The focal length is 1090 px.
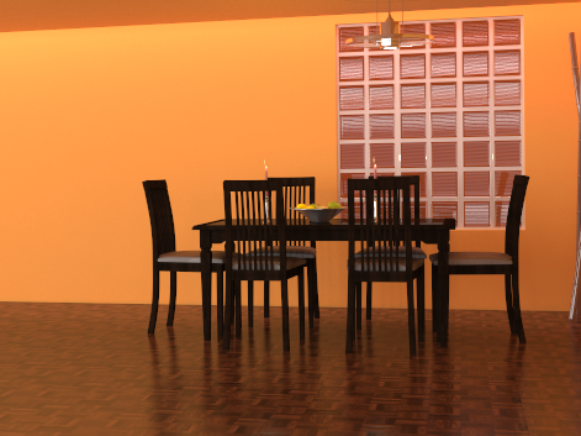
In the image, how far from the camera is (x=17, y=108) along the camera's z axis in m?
7.00

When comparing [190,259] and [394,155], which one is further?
[394,155]

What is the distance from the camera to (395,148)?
21.9 ft

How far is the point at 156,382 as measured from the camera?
4.39m

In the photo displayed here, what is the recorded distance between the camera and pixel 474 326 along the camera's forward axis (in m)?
5.94

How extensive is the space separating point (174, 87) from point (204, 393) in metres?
3.08

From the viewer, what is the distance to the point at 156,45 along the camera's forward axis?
22.5ft

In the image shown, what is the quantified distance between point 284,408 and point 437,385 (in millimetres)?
722

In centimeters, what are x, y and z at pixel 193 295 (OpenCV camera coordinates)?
(-61, 49, 689)

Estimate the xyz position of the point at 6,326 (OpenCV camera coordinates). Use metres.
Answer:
(-1.57, 0.60, 5.93)

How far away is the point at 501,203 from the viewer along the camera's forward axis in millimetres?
6602

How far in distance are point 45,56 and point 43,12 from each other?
1.18m

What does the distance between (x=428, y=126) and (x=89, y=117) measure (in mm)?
2126

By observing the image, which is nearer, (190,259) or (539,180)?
(190,259)

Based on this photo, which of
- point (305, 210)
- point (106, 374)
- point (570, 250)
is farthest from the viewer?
point (570, 250)

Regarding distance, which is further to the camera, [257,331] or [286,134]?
[286,134]

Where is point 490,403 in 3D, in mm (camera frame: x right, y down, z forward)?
(709, 662, 4041)

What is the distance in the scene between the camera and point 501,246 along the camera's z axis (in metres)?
6.59

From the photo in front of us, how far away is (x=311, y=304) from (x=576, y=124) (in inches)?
75.9

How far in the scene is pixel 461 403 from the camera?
159 inches

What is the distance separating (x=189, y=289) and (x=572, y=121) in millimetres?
2493

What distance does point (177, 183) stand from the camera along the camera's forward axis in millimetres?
6869

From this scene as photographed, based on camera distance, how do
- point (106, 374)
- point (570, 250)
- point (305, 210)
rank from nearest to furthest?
1. point (106, 374)
2. point (305, 210)
3. point (570, 250)
